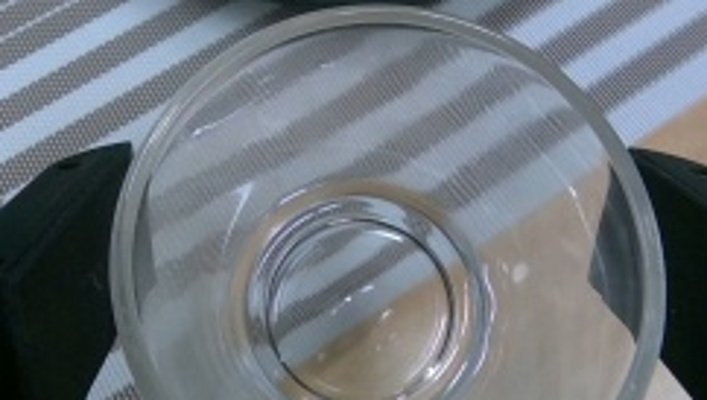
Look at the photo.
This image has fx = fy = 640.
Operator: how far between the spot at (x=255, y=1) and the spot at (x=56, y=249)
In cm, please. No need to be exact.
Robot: Roughly 18 centimeters
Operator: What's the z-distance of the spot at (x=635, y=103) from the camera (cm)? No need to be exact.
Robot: Roughly 23 centimeters
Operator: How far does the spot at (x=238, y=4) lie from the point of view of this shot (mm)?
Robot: Roughly 235 millimeters
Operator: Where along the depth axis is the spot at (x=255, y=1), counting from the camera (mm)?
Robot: Roughly 236 millimeters
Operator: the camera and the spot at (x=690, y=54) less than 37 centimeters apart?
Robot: Yes
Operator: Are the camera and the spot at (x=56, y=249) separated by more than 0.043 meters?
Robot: Yes
